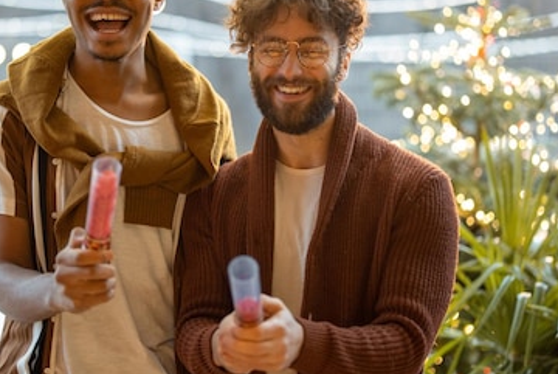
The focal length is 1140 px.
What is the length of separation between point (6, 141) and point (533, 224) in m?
1.80

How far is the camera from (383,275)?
1.82 m

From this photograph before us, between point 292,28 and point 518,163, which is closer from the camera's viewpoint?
point 292,28

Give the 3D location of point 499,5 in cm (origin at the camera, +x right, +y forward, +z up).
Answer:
(176, 918, 145)

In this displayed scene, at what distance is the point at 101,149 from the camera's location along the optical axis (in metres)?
1.93

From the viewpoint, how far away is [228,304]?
6.13ft

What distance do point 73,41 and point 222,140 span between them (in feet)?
1.06

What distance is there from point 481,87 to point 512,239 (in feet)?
3.15

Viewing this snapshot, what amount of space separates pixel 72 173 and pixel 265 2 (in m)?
0.44

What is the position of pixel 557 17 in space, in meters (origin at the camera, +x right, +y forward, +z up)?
(2.10, 8.75, 1.28)

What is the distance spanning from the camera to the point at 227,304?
6.12ft

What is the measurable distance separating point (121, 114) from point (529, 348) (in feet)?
4.71

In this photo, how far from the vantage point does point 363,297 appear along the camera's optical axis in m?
1.86

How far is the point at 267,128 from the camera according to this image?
6.24 ft

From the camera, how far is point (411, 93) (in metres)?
4.32

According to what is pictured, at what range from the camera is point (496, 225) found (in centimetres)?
357

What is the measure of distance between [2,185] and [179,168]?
0.30 meters

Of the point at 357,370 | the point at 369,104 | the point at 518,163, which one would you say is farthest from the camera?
the point at 369,104

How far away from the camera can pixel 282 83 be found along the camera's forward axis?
1.81 meters

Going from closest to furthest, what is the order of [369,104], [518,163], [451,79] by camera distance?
1. [518,163]
2. [451,79]
3. [369,104]

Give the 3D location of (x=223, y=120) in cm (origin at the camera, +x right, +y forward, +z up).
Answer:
(-10, 211, 12)

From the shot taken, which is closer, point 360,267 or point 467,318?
point 360,267

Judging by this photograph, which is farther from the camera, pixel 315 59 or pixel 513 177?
pixel 513 177
